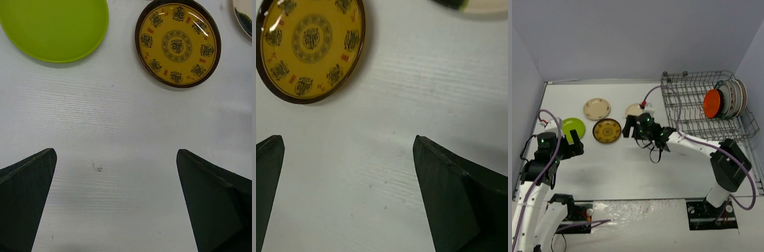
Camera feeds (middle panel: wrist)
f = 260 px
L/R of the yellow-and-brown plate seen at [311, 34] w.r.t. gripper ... Left
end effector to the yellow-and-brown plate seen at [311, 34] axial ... 0.167 metres
